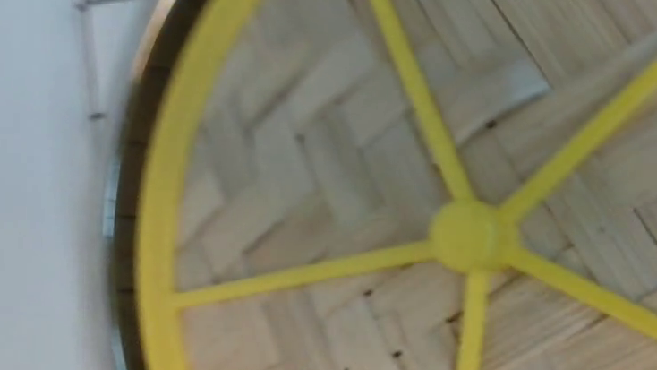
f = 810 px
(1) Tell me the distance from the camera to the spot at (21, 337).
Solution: Around 29.6 cm
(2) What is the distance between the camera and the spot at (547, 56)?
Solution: Around 17.1 cm
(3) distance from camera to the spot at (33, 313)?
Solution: Around 30.2 cm
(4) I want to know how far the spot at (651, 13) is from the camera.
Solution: Around 16.3 cm
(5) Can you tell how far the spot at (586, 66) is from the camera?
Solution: Around 16.7 cm
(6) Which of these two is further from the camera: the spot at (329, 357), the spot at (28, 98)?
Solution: The spot at (28, 98)
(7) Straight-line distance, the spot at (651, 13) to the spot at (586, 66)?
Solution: Around 1.5 cm
